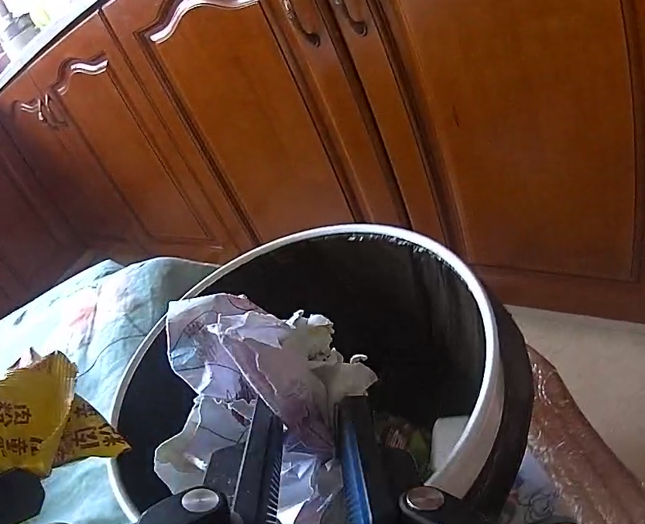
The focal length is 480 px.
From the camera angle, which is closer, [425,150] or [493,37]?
[493,37]

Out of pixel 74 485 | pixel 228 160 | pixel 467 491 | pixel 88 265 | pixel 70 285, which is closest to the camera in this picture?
pixel 467 491

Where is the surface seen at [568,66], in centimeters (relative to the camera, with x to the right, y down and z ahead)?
(27.4, -22.0, 45.0)

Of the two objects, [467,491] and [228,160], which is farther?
[228,160]

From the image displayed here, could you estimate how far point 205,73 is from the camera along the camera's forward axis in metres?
0.738

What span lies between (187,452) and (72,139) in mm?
1240

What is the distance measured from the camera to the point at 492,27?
46.7cm

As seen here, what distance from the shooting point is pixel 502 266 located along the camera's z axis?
718mm

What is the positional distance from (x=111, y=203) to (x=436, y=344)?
1212 millimetres

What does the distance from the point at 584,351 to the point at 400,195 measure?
1.271ft

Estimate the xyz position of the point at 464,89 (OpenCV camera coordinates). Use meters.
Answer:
(0.175, -0.214, 0.546)

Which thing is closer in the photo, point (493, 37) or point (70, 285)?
point (493, 37)

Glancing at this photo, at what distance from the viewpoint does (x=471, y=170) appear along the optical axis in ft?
2.056

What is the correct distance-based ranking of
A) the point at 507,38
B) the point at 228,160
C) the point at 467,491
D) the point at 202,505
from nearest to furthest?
1. the point at 202,505
2. the point at 467,491
3. the point at 507,38
4. the point at 228,160

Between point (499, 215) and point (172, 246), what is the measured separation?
0.897 metres

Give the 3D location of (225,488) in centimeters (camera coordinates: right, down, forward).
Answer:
(-1.8, 4.3, 8.2)

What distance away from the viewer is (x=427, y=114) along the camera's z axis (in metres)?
0.600

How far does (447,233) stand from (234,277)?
0.503 metres

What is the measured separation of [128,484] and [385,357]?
0.182 meters

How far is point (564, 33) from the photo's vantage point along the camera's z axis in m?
0.426

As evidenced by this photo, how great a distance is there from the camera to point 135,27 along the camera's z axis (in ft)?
2.387

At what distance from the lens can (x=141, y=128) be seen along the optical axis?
37.09 inches

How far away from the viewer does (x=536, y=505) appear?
0.323 metres
